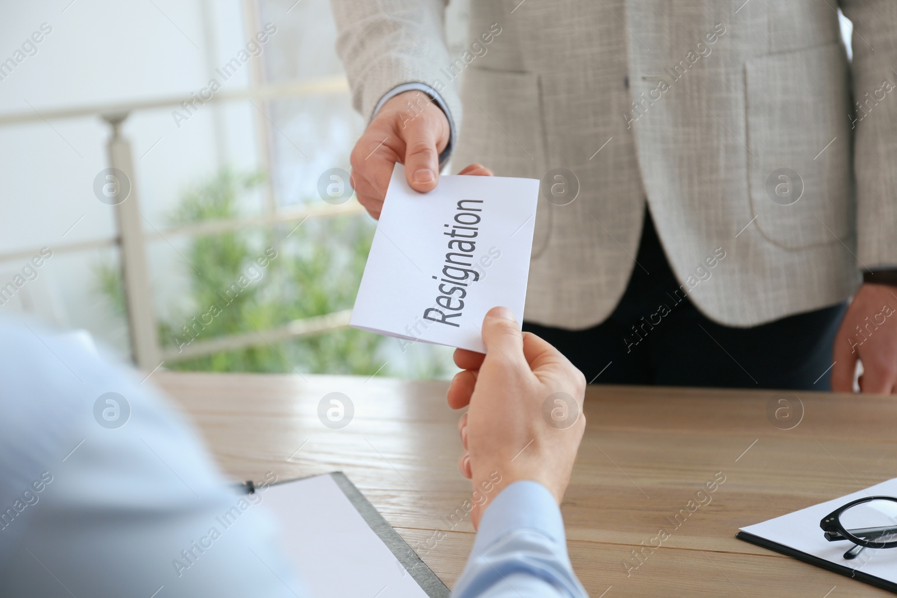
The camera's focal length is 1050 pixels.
Q: Give the true size of the blazer pocket located at (801,145) along its longest axis. In m, please.
A: It's 0.23 meters long.
Q: Tell me the distance from the camera to the blazer pocket located at (801,145). In m, please.
A: I'd estimate 1.24 meters.
Q: What's the camera depth reading for the black trousers? In m, please.
A: It's about 1.26 meters away.
